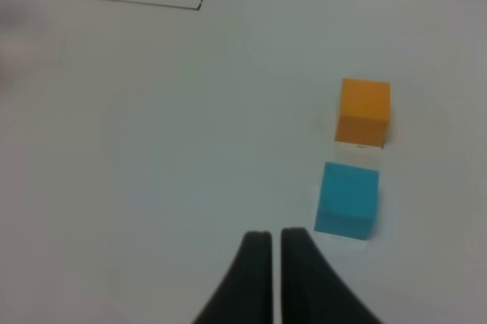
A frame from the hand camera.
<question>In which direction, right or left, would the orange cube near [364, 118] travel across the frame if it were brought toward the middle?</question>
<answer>left</answer>
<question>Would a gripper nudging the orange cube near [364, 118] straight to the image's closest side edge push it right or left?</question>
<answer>right</answer>
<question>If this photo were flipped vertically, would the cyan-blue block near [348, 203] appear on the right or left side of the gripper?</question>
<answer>right</answer>
